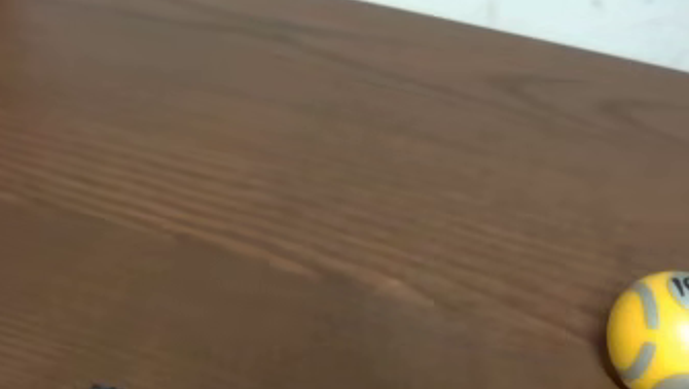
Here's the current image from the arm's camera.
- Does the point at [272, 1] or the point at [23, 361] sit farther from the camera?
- The point at [272, 1]
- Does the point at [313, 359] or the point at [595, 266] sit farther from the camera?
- The point at [595, 266]
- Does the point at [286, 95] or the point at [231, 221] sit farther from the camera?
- The point at [286, 95]
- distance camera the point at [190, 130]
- Around 44.3 centimeters
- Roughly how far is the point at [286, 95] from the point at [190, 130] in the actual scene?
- Around 7.7 centimeters
